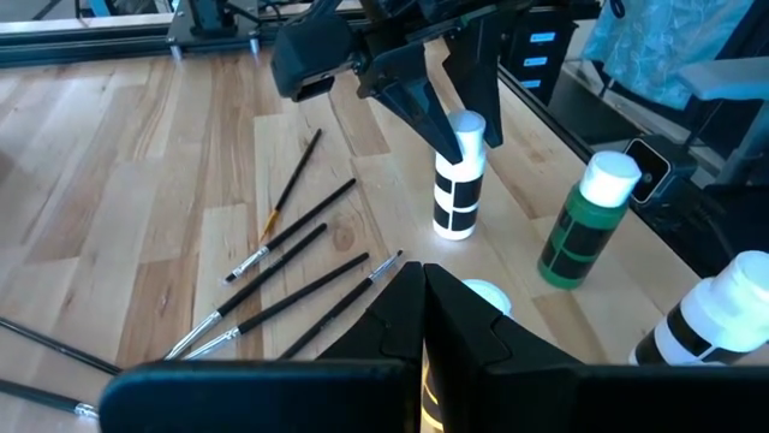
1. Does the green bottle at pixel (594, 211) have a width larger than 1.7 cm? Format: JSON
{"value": true}
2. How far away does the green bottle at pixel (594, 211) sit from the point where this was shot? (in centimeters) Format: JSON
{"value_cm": 22.7}
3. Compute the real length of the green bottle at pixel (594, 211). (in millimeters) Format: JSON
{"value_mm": 101}
